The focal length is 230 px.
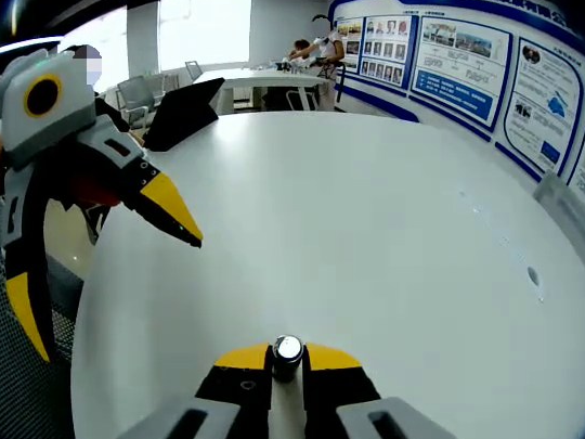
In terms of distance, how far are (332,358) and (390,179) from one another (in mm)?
330

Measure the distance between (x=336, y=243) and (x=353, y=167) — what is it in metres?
0.185

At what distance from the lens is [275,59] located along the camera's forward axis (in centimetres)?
359.8

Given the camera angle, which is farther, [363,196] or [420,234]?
[363,196]

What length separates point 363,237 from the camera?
238 millimetres

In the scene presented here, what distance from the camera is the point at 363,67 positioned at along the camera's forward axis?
9.436ft

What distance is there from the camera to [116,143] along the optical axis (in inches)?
4.46

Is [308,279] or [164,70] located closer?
[308,279]

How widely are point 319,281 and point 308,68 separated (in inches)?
103.32

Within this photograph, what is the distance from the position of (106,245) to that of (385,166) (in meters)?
0.447

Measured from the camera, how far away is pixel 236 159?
360mm

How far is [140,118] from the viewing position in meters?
1.785

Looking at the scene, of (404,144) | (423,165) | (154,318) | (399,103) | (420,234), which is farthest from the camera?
(399,103)

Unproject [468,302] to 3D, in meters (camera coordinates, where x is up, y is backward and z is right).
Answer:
(-0.083, -0.176, 0.187)

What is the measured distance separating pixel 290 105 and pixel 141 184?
7.749 ft

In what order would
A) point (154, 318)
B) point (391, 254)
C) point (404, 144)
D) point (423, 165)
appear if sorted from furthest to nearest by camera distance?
point (404, 144) > point (423, 165) > point (391, 254) > point (154, 318)

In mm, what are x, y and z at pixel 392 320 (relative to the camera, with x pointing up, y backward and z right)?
(-83, -165, 85)

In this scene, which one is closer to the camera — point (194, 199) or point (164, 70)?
point (194, 199)

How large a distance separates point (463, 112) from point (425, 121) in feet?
1.849

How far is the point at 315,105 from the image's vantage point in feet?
7.501

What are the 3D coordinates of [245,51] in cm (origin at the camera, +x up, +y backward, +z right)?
(315.2, -334.9, -84.4)

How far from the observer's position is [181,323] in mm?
150

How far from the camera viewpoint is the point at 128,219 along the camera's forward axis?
23.7 cm
